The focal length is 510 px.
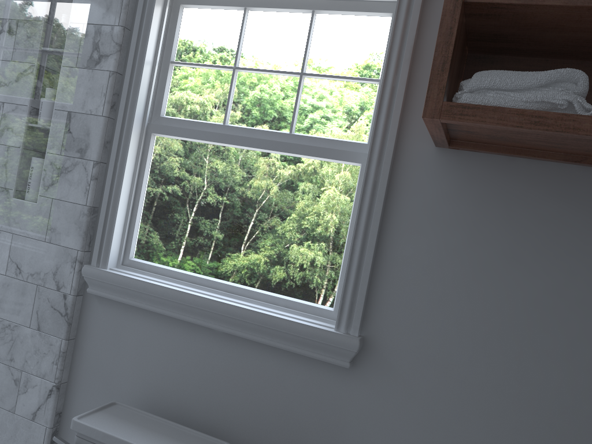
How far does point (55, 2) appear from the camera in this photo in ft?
16.5

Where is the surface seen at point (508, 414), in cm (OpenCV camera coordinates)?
(57, 51, 137)

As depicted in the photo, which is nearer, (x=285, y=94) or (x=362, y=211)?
(x=362, y=211)

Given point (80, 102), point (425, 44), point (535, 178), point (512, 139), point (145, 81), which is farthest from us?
point (80, 102)

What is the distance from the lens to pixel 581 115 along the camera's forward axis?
1021 millimetres

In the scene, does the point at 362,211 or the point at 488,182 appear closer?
the point at 488,182

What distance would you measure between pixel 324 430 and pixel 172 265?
41.3 ft

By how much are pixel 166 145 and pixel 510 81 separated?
1366cm

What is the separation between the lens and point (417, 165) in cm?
148

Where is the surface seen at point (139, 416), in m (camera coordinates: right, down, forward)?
(-0.50, 0.62, 1.63)

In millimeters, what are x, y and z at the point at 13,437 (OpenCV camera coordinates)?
(-2048, 1562, 3718)

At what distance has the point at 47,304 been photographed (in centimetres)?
415

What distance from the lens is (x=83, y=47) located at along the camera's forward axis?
200 inches

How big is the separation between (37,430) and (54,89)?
3001mm

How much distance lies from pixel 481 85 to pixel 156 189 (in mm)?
13409

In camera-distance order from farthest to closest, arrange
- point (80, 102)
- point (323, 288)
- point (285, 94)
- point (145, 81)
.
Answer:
point (285, 94), point (323, 288), point (80, 102), point (145, 81)

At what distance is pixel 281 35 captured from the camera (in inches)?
583

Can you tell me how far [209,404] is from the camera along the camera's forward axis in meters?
1.67

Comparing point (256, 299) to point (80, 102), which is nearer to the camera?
point (256, 299)

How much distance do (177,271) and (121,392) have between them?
47cm

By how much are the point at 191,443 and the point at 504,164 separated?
120 centimetres

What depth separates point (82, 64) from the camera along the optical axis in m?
5.03

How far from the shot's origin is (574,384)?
1317 mm
